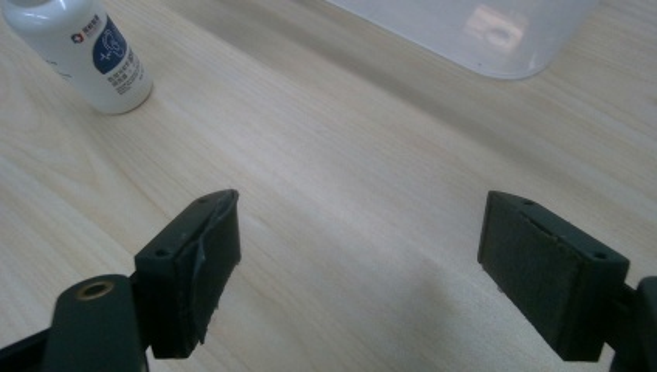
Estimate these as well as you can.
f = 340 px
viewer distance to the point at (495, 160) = 144 mm.
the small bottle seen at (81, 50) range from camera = 129 mm.
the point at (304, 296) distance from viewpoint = 127 mm.
